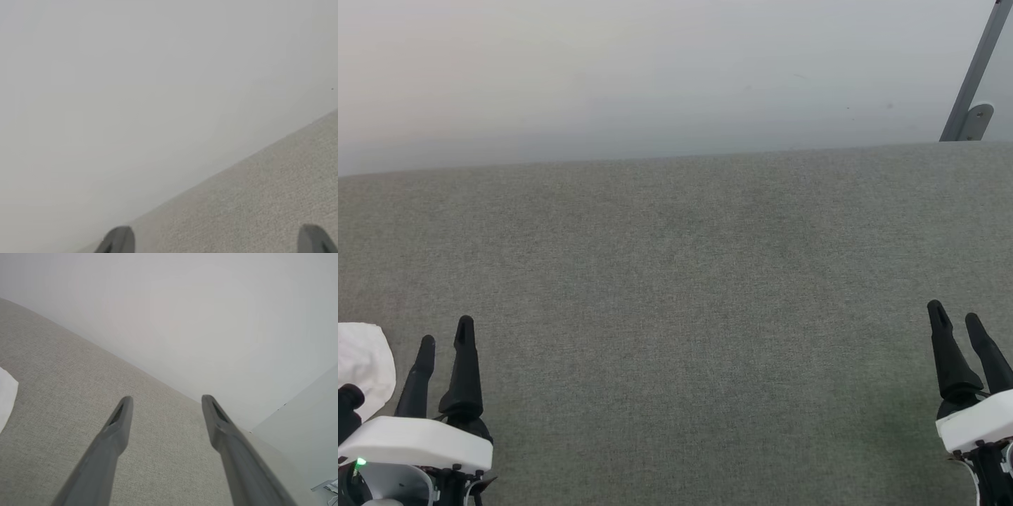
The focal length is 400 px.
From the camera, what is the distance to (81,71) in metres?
0.608

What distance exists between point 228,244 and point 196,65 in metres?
0.322

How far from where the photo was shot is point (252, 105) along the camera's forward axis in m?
0.605

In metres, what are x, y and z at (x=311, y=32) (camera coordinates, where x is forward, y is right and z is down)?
(0.561, 0.198, -0.130)

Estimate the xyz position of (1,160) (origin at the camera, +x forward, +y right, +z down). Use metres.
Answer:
(0.671, -0.265, 0.056)

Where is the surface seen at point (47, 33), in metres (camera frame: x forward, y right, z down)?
(0.590, -0.165, -0.127)

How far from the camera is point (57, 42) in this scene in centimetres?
59.4

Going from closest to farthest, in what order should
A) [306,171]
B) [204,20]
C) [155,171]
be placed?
[306,171] → [204,20] → [155,171]

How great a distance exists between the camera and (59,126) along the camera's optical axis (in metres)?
0.643

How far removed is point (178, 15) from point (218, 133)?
0.602ft

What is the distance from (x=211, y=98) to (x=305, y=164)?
0.867ft

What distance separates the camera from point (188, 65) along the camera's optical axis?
1.942 feet

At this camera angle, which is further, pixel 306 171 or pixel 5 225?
pixel 5 225

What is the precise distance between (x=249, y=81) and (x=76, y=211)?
36.3cm

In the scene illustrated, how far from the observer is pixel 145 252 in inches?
15.85

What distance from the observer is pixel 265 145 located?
0.624 m

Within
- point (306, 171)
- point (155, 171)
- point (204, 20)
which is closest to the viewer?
point (306, 171)

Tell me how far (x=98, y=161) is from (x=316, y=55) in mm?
369

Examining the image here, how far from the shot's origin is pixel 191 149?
64.1 centimetres

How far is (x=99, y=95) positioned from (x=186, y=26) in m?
0.163

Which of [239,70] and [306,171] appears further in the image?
[239,70]

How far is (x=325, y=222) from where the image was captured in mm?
278
